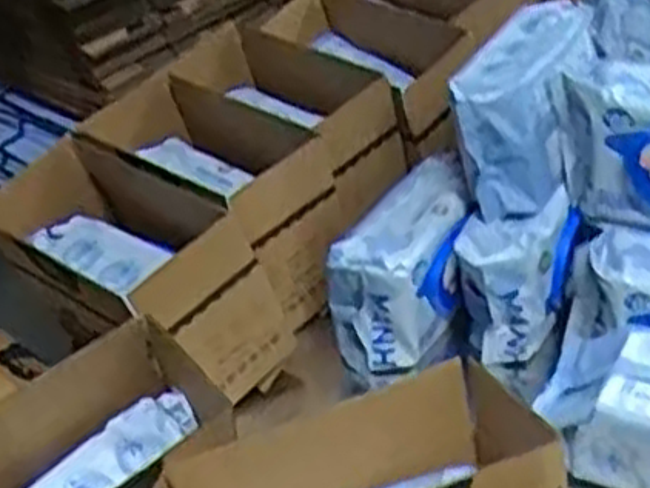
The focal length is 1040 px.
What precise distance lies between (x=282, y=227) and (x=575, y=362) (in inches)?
9.87

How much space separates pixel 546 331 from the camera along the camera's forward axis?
837 millimetres

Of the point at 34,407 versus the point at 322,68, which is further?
the point at 322,68

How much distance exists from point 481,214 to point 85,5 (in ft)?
1.660

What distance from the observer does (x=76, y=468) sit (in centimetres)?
64.4

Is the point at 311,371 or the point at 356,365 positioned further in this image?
the point at 311,371

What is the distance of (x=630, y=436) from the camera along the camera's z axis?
68.0 centimetres

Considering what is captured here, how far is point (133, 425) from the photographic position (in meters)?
0.671

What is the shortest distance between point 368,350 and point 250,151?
29.2cm

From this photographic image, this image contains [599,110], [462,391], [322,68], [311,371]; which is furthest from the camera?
[322,68]

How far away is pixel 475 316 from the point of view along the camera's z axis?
2.801 feet

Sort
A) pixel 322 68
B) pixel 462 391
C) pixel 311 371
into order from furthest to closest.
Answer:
pixel 322 68 > pixel 311 371 > pixel 462 391

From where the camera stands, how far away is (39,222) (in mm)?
845

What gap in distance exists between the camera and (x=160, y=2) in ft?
3.853

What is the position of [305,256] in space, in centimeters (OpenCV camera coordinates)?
(-1.6, 1.0, 86.1)

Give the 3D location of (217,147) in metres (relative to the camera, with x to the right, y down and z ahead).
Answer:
(-0.102, -0.093, 1.007)

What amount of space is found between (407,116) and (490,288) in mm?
194

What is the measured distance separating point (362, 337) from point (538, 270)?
0.148 metres

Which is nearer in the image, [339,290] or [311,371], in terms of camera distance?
[339,290]

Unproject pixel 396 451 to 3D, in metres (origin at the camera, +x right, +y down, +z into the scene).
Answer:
(0.043, 0.125, 0.621)

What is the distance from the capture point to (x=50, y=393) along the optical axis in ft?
2.056

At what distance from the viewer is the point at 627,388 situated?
2.275 feet

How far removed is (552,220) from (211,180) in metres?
0.281
